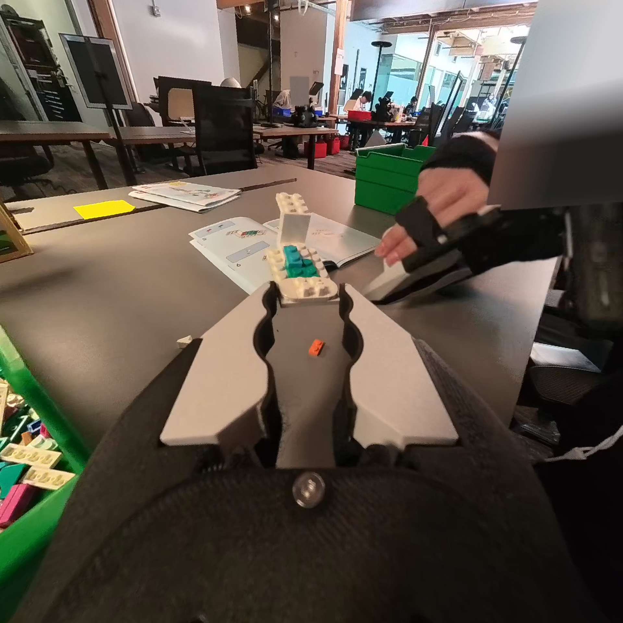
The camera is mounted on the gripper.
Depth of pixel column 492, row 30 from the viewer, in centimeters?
491 cm from the camera.
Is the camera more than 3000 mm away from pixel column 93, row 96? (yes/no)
no
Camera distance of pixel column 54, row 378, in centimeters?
I'd estimate 19 cm.
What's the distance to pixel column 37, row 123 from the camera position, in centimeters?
It's roughly 190 cm from the lens.
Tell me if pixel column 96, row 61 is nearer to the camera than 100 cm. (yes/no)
no
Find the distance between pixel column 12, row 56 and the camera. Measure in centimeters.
That's 378 cm.
